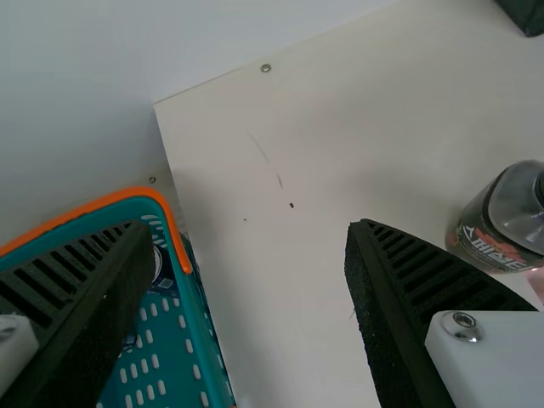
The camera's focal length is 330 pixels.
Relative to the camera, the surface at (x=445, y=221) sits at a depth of 35.5 centimeters.
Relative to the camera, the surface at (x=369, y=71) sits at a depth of 43.6 centimeters.
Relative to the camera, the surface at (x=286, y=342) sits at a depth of 34.0 centimeters.
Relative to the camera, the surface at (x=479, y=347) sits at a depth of 6.2 centimeters.
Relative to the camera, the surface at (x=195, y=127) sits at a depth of 45.1 centimeters.
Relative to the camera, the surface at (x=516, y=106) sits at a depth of 38.6 centimeters.
